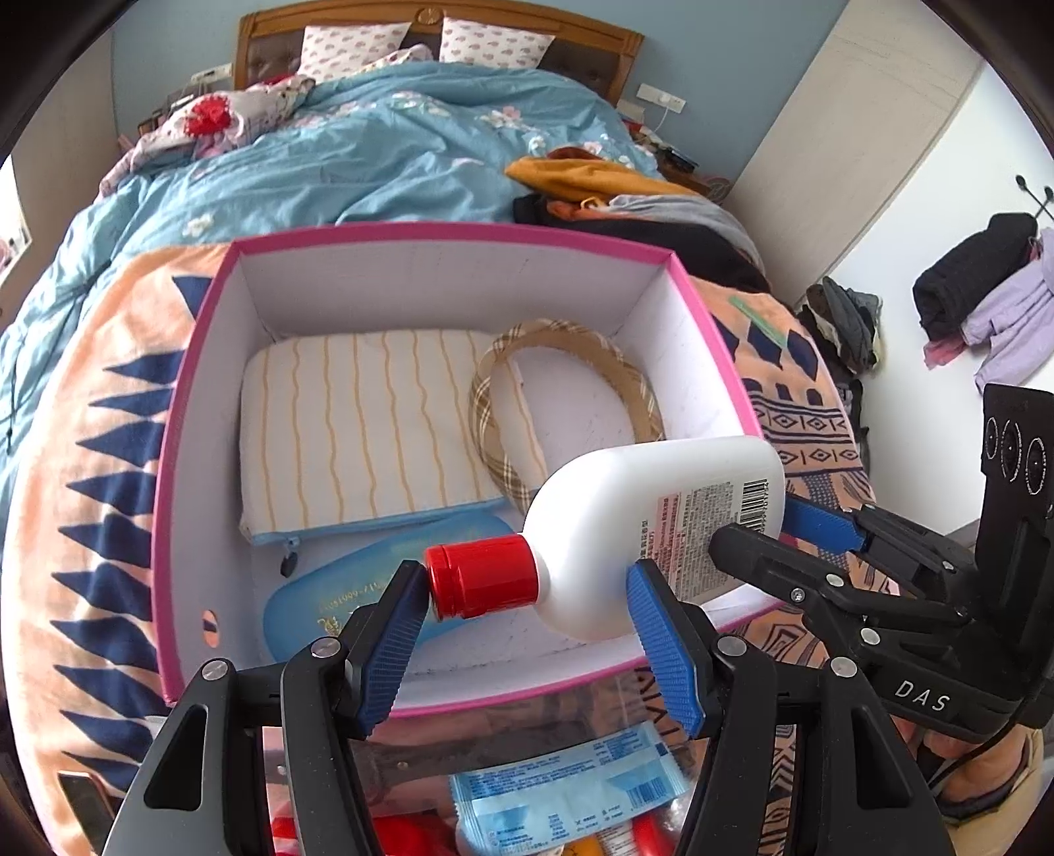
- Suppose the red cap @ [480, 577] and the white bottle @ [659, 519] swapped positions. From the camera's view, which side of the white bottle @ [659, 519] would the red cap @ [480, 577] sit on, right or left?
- Right
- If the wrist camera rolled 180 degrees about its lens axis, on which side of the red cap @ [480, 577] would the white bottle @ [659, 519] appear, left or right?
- Left
